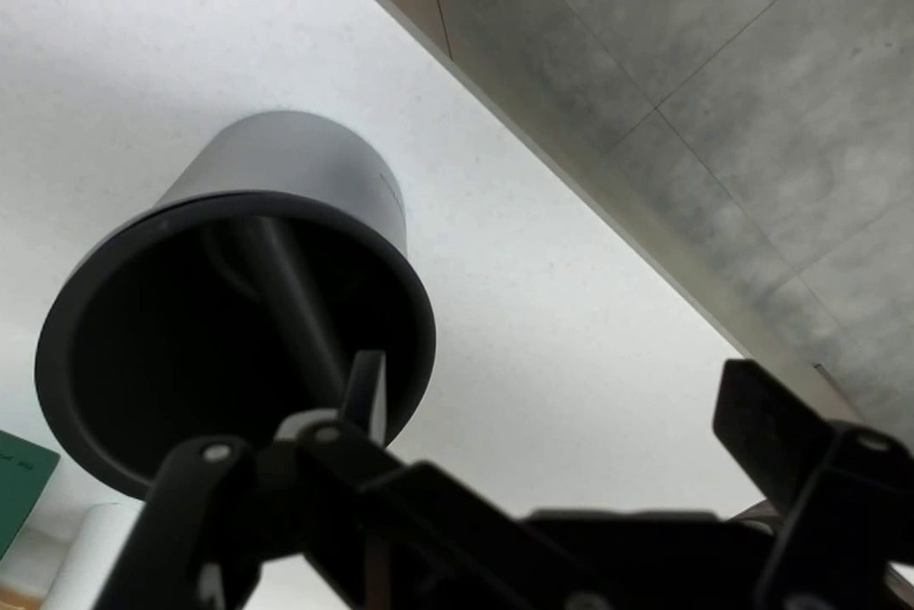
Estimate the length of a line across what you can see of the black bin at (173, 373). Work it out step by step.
Actual size ≈ 15.9 cm
Opposite edges: (38, 340), (407, 259)
Size in the image = √((407 − 38)² + (340 − 259)²) = 378 px
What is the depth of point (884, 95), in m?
1.30
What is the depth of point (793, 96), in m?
1.30
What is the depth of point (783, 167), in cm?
138.2
